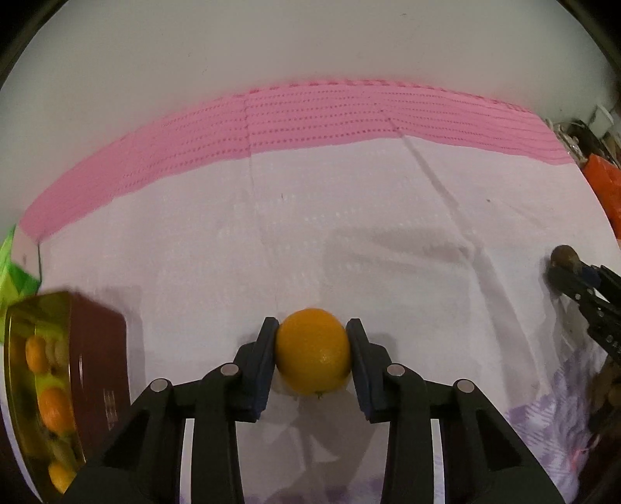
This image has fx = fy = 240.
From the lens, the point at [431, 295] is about 14 cm away.
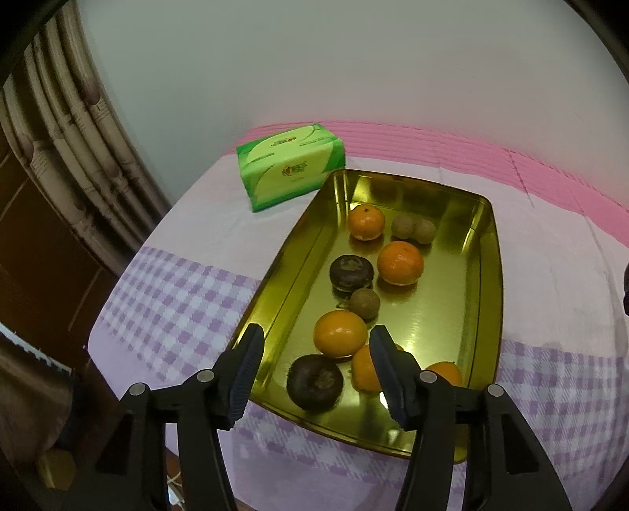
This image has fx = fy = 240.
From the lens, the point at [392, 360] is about 8 cm away.
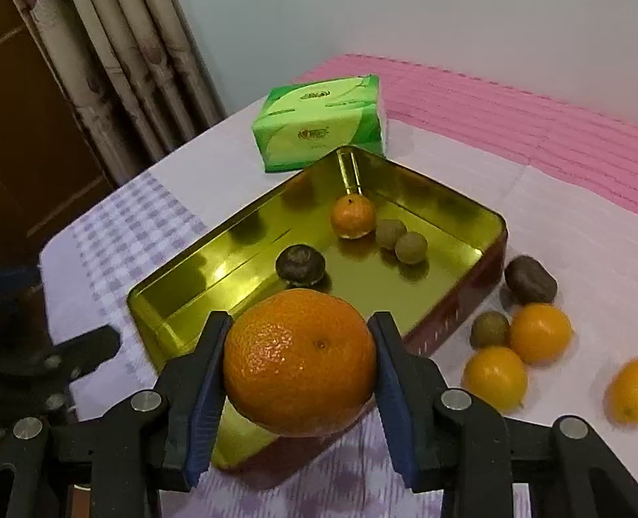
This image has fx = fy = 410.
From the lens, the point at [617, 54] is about 31 cm away.
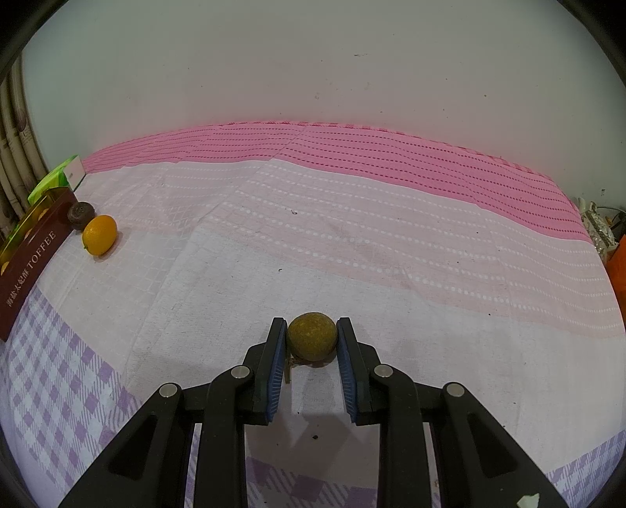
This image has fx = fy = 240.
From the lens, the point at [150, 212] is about 20 cm away.
